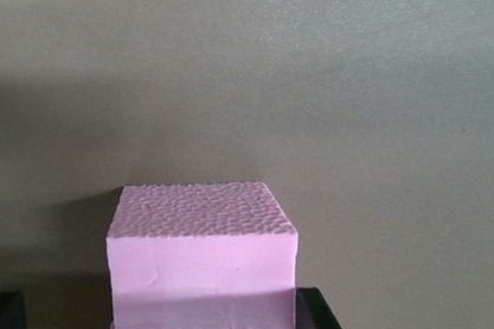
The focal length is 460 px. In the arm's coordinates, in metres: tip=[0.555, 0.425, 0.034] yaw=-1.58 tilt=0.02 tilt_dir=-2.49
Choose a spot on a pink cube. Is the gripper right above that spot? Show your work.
Pink cube: at (200, 302)
Where the gripper would land: (160, 297)
Offset right in the image ≈ 0.014 m
Offset up in the image ≈ 0.010 m
Image right, in the arm's axes = (cos(yaw), sin(yaw)) = (cos(-1.58), sin(-1.58)) = (-0.009, -1.000)
Image up, in the arm's axes = (-sin(yaw), cos(yaw)) = (1.000, -0.009)
Move = offset right × image right + offset up × image up = 0.014 × (-0.009, -1.000) + 0.010 × (1.000, -0.009) = (0.010, -0.014) m
New position = tip + move = (0.555, 0.425) + (0.010, -0.014) = (0.565, 0.411) m
Length of the move = √(0.010² + (-0.014)²) = 0.017 m
Lined up (within 0.02 m)? 0.017 < 0.02, so yes
